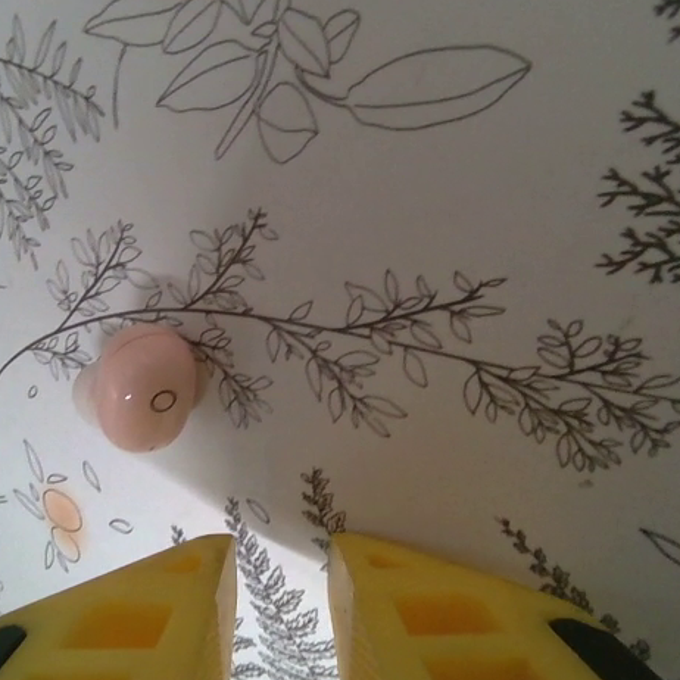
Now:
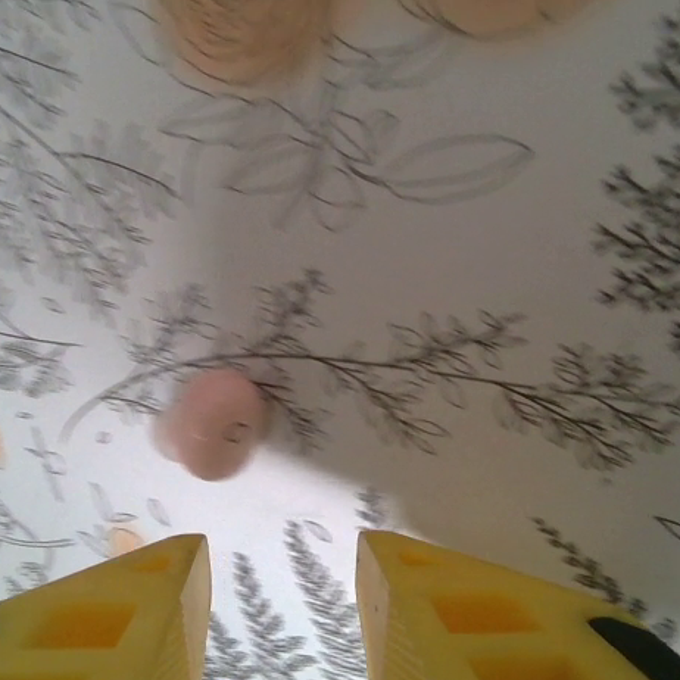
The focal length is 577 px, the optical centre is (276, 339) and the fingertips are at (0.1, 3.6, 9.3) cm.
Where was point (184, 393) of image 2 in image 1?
[112, 348]
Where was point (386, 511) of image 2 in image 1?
[331, 496]
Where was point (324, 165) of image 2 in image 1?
[273, 79]
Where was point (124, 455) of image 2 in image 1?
[53, 412]
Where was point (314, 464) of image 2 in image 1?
[253, 438]
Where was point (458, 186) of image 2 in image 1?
[436, 110]
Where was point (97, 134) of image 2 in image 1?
[12, 33]
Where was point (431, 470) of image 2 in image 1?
[384, 455]
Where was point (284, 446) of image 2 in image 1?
[221, 416]
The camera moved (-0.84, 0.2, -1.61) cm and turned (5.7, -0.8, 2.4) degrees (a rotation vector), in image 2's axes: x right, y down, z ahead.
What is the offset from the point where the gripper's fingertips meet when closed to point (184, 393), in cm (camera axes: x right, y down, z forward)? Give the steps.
Match in image 1: (112, 348)
Lens distortion: small
Without the rotation = (112, 348) rotated by (-5.7, 0.8, -2.4) degrees = (121, 412)
Parallax in x = 121 - 184 = -63 px
Pixels from centre = 121 - 276 = -155 px
Depth = (focal length · move right - pixels from centre · move ahead) / parallax = (577 · (-0.84) - (-155) · (-1.61)) / (-63) = (-484.68 - 249.55) / (-63) = -734.23 / (-63) = 11.7 cm
Right of the camera = (x - centre x) · depth / focal length = (184 - 276) · 11.7 / 577 = -1.9 cm
Down from the camera = (y - centre y) · depth / focal length = (393 - 339) · 11.7 / 577 = 1.1 cm
From the fingertips = (right, down, depth) - fingertips = (-1.9, 1.1, 11.7) - (0.1, 3.6, 9.3) = (-2.0, -2.5, 2.4) cm
Between the fingers? no
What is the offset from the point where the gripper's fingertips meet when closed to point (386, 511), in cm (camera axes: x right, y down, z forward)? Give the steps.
Match in image 1: (331, 496)
Lens distortion: small
Without the rotation = (331, 496) rotated by (-5.7, 0.8, -2.4) degrees = (349, 557)
Parallax in y = 557 - 511 = 46 px
Pixels from centre = 557 - 339 = 218 px
Depth = (focal length · move down - pixels from centre · move ahead) / parallax = (577 · 0.2 - 218 · (-1.61)) / 46 = (115.4 - (-350.98)) / 46 = 466.38 / 46 = 10.1 cm
Right of the camera = (x - centre x) · depth / focal length = (386 - 276) · 10.1 / 577 = 1.9 cm
Down from the camera = (y - centre y) · depth / focal length = (511 - 339) · 10.1 / 577 = 3.0 cm
From the fingertips = (right, down, depth) - fingertips = (1.9, 3.0, 10.1) - (0.1, 3.6, 9.3) = (1.8, -0.6, 0.8) cm
Between the fingers? maybe
